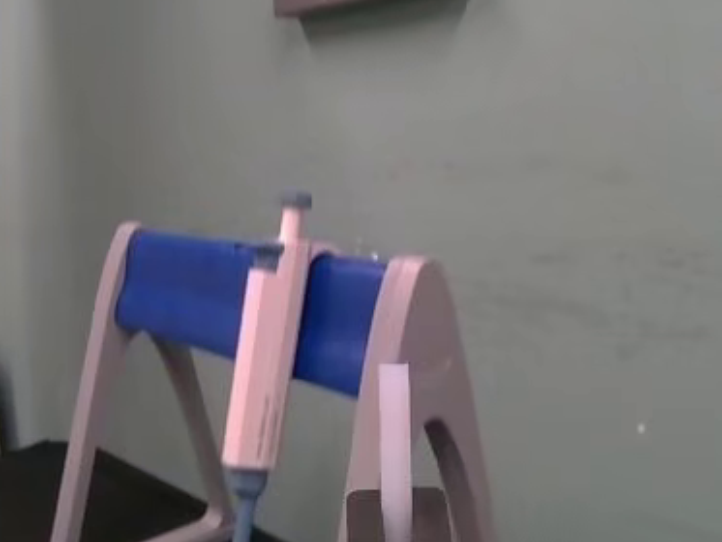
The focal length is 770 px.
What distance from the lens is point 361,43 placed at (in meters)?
0.856

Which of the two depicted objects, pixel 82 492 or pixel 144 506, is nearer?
pixel 82 492

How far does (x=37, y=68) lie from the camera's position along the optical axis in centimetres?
137.3

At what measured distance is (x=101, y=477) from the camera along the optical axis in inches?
30.52

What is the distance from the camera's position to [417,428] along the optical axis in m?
0.372

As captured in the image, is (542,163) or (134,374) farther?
(134,374)

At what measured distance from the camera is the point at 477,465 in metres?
0.414

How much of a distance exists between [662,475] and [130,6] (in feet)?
3.185

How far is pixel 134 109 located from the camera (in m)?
1.177

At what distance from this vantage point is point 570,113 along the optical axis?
0.704 metres

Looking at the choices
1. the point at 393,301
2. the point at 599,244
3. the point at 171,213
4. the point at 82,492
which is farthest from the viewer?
the point at 171,213

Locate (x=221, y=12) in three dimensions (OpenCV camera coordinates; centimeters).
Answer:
(-18.8, -34.9, 100.9)

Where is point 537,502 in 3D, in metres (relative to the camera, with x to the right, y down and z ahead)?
(0.180, 0.236, 0.792)

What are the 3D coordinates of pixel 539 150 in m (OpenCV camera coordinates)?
(0.171, -0.117, 0.731)

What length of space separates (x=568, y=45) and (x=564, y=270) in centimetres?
21.0

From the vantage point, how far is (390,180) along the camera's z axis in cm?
85.7

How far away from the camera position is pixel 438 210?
82.0 centimetres

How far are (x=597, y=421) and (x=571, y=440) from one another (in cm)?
3.6

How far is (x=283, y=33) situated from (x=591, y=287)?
0.491 metres

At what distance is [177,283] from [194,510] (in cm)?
29.1

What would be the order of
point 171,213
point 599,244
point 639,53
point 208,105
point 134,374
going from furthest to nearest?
point 134,374
point 171,213
point 208,105
point 599,244
point 639,53

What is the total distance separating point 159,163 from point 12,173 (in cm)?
51.9

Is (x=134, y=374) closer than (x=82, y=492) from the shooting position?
No
